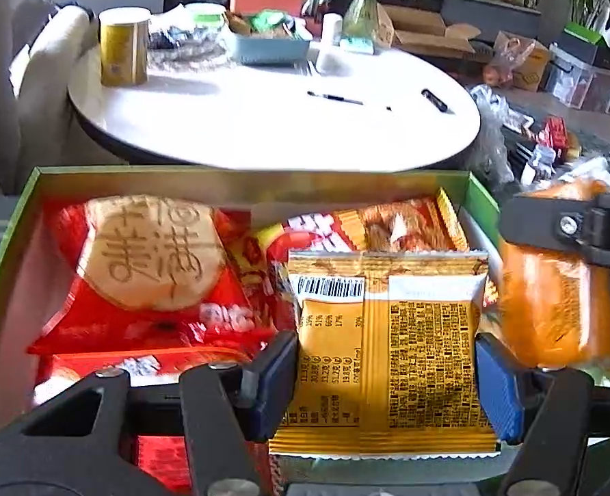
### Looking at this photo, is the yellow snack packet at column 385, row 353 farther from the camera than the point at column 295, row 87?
no

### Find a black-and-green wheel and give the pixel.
I don't see a black-and-green wheel.

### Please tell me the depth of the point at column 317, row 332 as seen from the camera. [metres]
The point at column 317, row 332 is at a depth of 0.141 metres.

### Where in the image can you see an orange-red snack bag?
column 381, row 227

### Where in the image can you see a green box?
column 3, row 260

